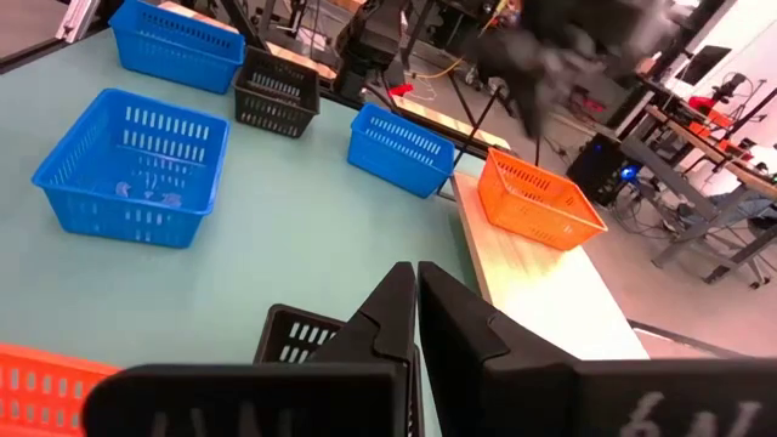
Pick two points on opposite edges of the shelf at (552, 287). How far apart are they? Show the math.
Actual size ≈ 22.9 cm
Opposite edges: (463, 227), (642, 347)
Size in pixels = √((642 - 463)² + (347 - 227)²) = 216 px
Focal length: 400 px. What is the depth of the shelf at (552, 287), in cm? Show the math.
Depth = focal length × actual size / size in pixels = 400 × 22.9 / 216 = 42.4 cm
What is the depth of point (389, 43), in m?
0.612
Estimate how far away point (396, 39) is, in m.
0.612
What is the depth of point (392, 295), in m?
0.083
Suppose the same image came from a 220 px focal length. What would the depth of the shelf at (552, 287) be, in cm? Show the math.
Depth = focal length × actual size / size in pixels = 220 × 22.9 / 216 = 23.3 cm
